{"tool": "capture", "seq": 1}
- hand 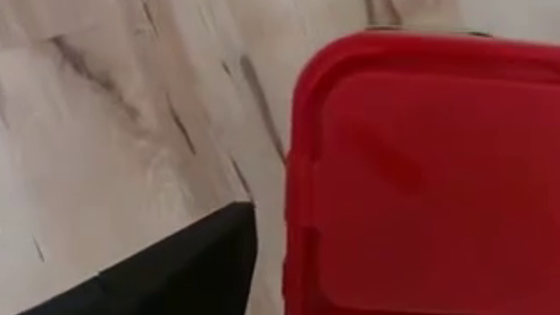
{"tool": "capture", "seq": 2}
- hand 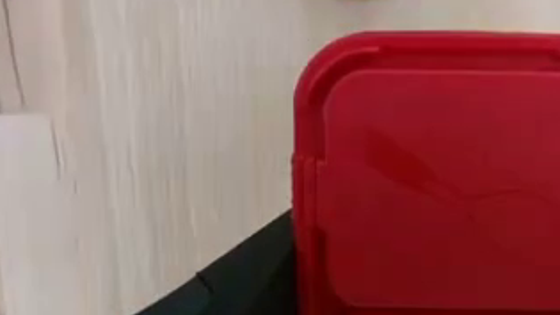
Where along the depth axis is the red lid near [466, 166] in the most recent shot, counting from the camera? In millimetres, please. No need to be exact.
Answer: 76
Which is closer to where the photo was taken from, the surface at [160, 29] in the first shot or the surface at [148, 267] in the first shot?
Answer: surface at [148, 267] in the first shot
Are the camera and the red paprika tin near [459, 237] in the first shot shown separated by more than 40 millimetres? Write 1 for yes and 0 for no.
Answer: 1
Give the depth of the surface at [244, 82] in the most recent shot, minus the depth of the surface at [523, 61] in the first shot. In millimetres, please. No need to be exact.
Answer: 123
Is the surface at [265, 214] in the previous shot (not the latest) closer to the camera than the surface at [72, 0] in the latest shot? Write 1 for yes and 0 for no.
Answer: 1
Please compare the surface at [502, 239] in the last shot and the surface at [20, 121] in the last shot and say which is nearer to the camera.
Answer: surface at [502, 239] in the last shot
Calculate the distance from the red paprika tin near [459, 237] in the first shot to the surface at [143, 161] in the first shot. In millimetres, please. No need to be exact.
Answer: 115
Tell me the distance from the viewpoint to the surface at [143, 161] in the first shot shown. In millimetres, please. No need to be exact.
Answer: 173
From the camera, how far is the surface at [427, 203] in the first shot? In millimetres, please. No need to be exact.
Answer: 77
